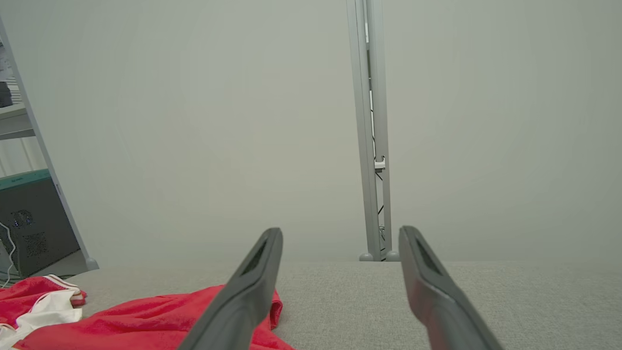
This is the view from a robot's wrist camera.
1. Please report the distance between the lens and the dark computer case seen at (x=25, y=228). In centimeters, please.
152.9 cm
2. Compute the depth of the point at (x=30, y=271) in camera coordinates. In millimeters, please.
1496 mm
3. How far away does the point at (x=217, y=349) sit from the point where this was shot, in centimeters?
6.3 cm
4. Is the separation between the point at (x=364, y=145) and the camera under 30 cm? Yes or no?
No
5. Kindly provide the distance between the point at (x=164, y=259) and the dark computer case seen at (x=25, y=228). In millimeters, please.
1182 mm
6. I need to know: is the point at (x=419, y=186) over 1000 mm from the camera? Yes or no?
No
